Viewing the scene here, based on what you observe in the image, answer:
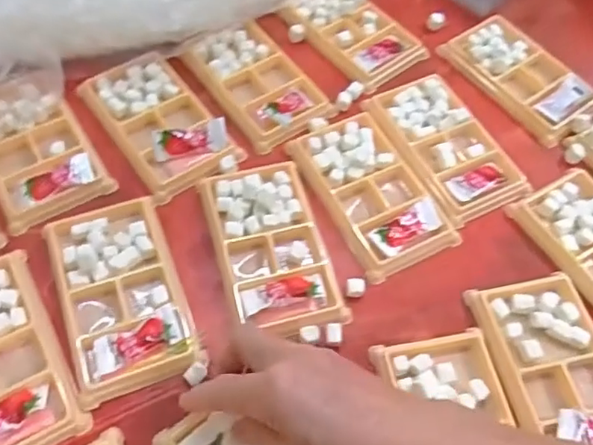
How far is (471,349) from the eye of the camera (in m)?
0.389

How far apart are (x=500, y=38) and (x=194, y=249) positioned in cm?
34.6

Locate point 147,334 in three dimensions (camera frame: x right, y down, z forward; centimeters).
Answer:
(-9.7, 7.2, 37.0)

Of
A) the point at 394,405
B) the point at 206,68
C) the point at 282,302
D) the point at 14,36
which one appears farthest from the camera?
the point at 206,68

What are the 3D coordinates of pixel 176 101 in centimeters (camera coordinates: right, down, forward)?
(-10.0, -10.2, 47.7)

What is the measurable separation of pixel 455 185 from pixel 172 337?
244 millimetres

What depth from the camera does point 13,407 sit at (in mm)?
345

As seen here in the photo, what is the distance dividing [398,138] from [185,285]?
0.207 m

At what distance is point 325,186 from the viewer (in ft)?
1.441

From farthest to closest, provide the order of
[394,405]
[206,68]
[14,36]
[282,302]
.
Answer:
1. [206,68]
2. [14,36]
3. [282,302]
4. [394,405]

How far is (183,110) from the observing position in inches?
19.06

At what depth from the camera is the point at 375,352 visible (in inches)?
15.04

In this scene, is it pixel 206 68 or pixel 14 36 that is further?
pixel 206 68

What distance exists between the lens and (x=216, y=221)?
42.0cm

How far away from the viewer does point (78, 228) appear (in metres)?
0.408

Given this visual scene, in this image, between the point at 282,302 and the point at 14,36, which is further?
the point at 14,36

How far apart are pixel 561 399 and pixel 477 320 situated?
71 mm

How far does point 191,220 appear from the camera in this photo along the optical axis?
433mm

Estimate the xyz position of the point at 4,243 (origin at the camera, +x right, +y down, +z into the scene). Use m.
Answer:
(-0.211, 0.015, 0.411)

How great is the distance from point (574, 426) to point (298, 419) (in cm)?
19.2

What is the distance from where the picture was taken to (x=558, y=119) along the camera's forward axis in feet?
1.588

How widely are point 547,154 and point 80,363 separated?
40.0cm

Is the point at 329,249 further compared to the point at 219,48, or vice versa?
the point at 219,48
